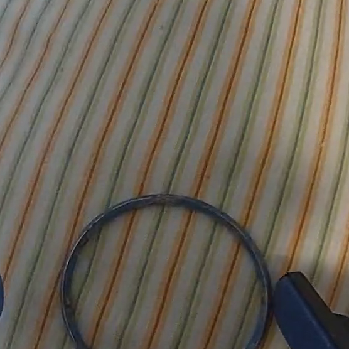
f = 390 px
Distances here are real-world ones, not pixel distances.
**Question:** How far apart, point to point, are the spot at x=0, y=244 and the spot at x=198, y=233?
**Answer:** 0.070 m.

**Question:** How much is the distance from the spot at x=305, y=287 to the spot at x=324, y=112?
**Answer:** 0.064 m.

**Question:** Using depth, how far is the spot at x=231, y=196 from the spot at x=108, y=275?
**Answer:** 0.049 m.

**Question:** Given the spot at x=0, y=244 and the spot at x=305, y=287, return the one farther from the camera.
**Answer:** The spot at x=0, y=244.

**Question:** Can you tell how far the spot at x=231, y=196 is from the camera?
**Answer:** 0.129 m.

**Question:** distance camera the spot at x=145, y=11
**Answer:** 0.143 m.

